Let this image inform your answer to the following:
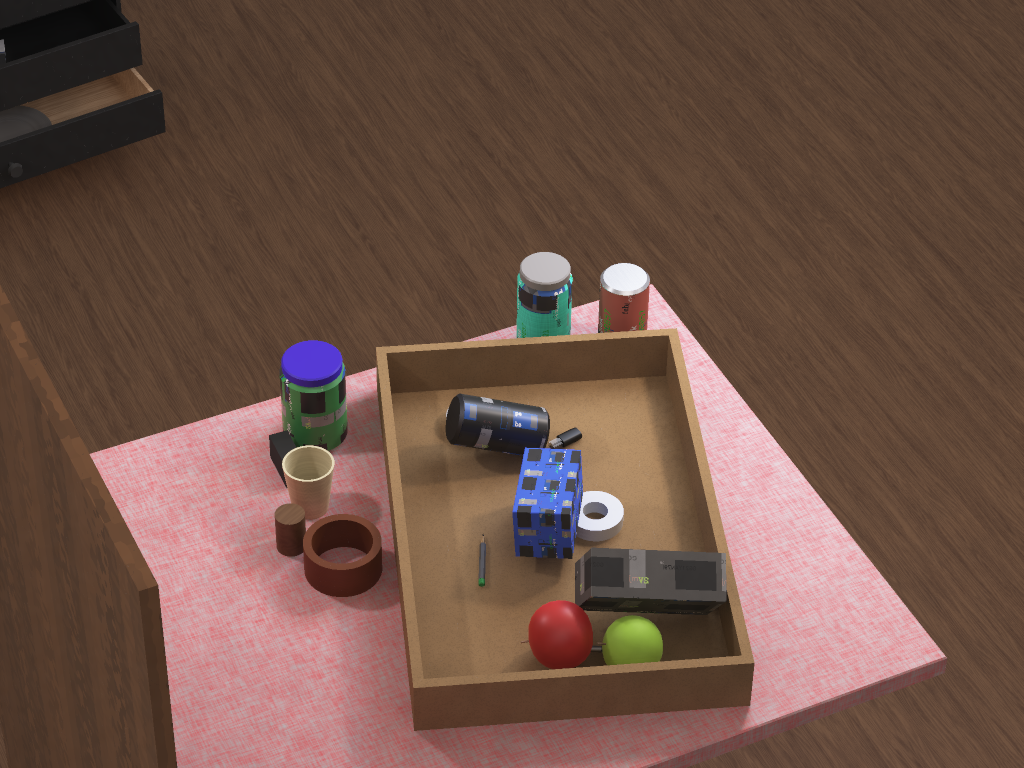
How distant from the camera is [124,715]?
297.8 cm

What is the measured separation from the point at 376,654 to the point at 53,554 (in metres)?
0.474

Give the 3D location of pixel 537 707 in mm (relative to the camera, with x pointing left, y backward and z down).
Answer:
(-30, -3309, 379)

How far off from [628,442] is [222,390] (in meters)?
1.431

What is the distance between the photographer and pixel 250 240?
17.248 feet

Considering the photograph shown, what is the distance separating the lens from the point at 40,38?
17.546 feet

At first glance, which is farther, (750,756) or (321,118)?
(321,118)

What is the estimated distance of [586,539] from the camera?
3.545 m

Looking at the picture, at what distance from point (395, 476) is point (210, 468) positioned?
0.269 metres

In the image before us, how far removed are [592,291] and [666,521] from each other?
162.4 centimetres

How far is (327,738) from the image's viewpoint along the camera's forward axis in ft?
10.835

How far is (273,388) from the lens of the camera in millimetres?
4953

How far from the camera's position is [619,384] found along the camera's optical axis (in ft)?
12.347

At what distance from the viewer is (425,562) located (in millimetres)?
3514

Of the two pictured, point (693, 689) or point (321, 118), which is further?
point (321, 118)

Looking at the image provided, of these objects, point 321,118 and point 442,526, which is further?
point 321,118

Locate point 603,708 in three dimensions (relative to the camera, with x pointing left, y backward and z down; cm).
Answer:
(-10.8, -332.3, 38.2)
